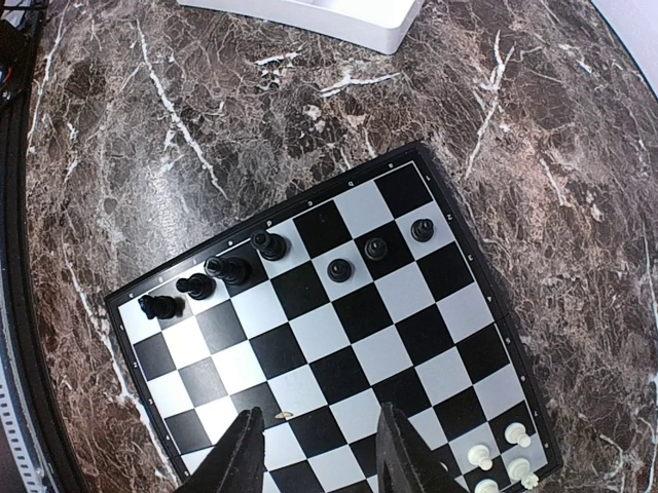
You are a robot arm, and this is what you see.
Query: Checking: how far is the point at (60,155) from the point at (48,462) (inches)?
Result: 13.2 inches
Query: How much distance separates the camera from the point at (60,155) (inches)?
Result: 11.9 inches
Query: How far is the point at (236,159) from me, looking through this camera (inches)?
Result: 10.8 inches
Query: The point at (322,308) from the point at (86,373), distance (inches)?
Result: 9.1 inches
